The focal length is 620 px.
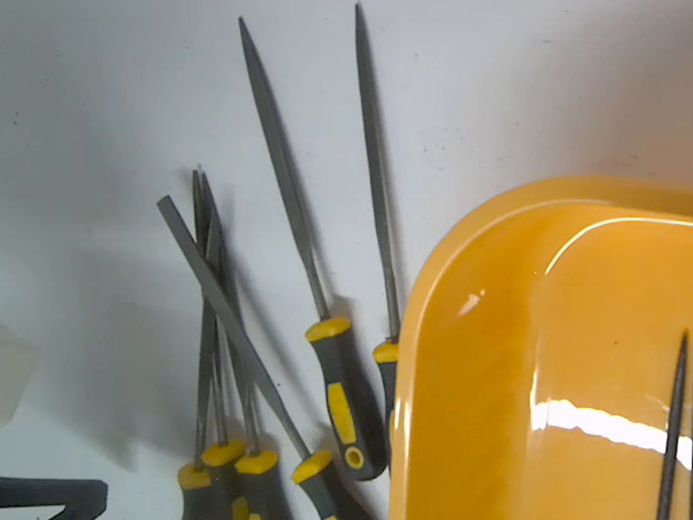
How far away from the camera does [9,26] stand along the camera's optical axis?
33.6 centimetres

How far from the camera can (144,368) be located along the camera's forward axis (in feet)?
1.097

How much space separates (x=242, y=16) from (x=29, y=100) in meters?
0.136

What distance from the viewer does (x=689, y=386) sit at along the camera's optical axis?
0.592 feet

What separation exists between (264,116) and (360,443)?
0.125 metres

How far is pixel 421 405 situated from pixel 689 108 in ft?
0.371

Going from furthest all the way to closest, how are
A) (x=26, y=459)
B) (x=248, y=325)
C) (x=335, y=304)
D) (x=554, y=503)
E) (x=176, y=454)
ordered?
(x=26, y=459)
(x=176, y=454)
(x=248, y=325)
(x=335, y=304)
(x=554, y=503)

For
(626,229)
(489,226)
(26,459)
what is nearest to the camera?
(489,226)

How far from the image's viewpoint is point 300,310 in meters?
0.271

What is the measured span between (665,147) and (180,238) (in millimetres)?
197

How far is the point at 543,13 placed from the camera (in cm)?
18.5

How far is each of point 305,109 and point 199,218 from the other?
0.232 ft

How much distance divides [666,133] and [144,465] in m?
0.294

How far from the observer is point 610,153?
18.3 centimetres

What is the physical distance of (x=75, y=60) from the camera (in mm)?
314

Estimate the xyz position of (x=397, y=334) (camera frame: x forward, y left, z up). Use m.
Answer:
(0.239, -0.021, -0.026)

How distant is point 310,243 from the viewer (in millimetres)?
257

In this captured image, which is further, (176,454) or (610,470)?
(176,454)

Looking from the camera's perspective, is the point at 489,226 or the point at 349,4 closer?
the point at 489,226

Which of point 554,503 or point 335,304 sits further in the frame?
point 335,304

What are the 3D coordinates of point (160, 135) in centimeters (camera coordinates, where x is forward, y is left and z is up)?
(29.4, 7.6, 5.2)

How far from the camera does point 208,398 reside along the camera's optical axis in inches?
11.91

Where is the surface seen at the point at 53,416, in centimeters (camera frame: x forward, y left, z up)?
(38.5, 14.7, -7.6)
